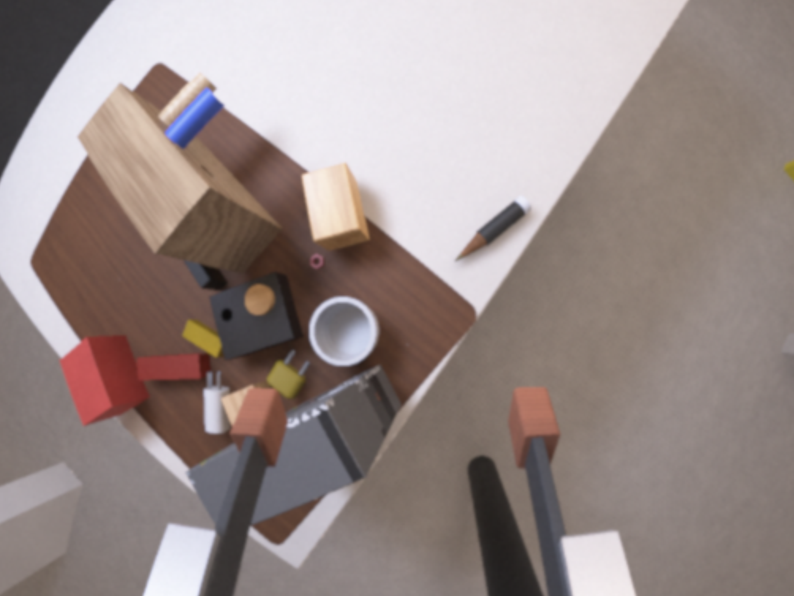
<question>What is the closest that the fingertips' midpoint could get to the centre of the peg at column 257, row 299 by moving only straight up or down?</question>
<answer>16.8 cm</answer>
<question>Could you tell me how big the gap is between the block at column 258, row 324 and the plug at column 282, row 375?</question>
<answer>0.9 cm</answer>
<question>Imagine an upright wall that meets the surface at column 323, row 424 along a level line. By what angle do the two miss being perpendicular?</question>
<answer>1°</answer>
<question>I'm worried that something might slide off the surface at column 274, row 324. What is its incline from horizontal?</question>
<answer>0°</answer>
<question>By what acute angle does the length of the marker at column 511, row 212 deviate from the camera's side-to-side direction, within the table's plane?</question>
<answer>40°</answer>
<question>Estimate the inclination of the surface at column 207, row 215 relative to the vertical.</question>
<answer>0°</answer>
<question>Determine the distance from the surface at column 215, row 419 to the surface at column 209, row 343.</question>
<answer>8.0 cm</answer>
